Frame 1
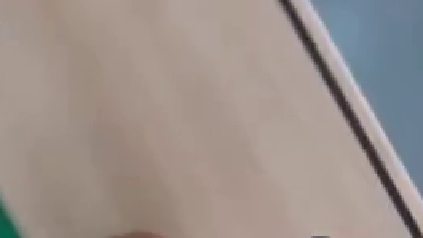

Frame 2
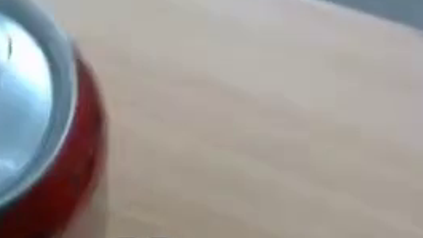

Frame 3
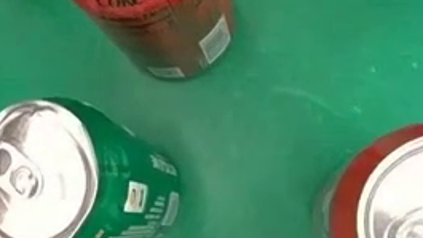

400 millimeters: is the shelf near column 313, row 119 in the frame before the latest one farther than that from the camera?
No
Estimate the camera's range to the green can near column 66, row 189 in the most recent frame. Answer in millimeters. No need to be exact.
175 millimeters
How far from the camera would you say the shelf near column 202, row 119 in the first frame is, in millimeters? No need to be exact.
305 millimeters
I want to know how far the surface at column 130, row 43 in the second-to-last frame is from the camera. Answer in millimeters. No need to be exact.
246 millimeters
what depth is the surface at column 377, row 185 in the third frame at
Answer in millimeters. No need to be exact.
167 millimeters
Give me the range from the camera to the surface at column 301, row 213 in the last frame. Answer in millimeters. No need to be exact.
286 millimeters
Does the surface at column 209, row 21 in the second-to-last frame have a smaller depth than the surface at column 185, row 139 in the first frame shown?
Yes
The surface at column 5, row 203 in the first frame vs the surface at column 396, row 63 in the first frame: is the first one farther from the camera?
No
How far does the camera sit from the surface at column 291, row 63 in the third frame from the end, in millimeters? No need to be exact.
323 millimeters
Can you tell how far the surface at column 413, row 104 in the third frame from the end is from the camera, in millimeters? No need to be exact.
1338 millimeters
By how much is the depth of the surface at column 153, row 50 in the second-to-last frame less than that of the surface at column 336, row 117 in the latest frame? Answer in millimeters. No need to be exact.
47 millimeters
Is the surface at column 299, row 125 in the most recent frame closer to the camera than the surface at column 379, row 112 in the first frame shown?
Yes
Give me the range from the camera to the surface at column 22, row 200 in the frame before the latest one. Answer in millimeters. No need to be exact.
85 millimeters
